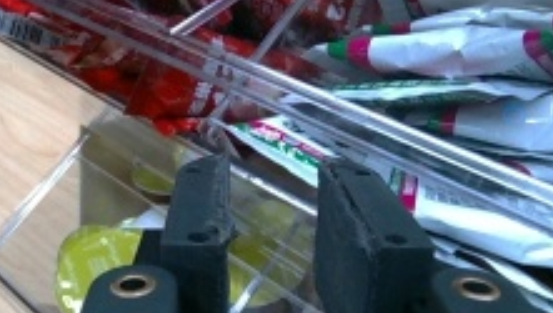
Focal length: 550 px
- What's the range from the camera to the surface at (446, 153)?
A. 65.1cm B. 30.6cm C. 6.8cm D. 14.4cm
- D
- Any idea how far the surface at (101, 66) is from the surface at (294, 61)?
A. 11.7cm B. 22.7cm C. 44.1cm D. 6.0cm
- D
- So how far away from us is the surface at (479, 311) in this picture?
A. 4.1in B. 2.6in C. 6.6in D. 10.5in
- B
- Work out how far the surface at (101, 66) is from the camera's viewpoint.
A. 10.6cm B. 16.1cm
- B
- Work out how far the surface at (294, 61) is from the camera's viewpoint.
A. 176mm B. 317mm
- A
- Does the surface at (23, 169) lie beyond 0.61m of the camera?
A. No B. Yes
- A
